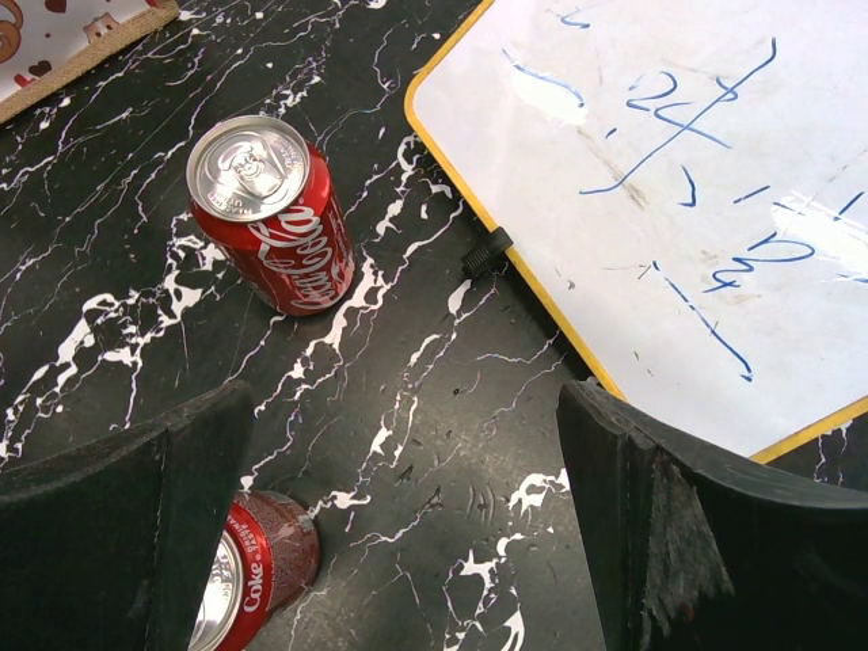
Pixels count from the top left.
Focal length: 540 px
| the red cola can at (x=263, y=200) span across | 6.1 centimeters |
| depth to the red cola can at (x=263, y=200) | 22.9 centimeters |
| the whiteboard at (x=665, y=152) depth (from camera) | 27.6 centimeters |
